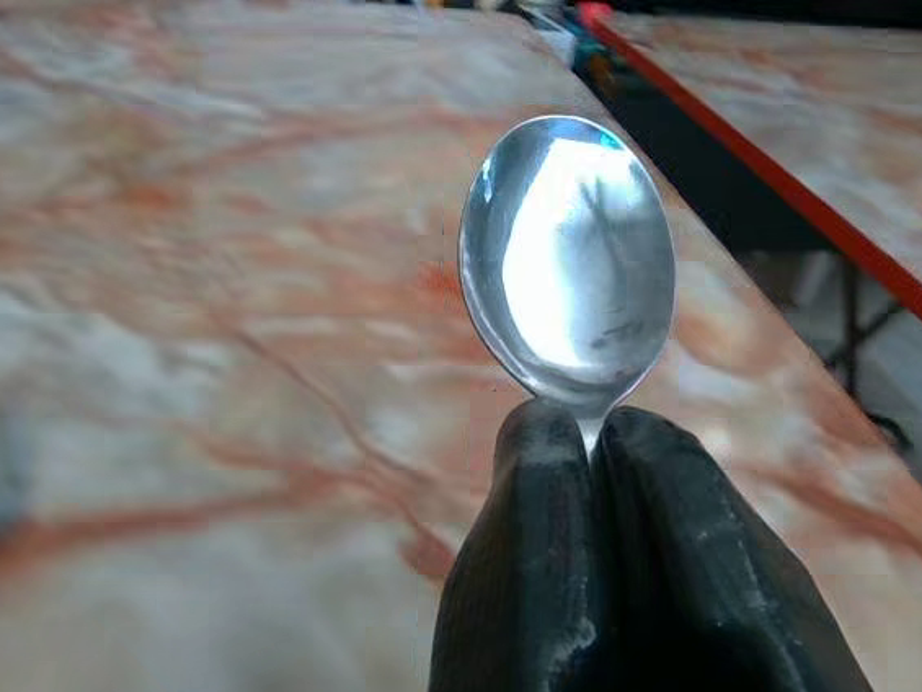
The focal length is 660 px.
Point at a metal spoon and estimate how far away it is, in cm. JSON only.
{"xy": [570, 258], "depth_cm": 11.8}
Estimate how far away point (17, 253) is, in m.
0.266
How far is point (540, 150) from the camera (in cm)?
11.8
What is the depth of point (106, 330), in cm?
23.5
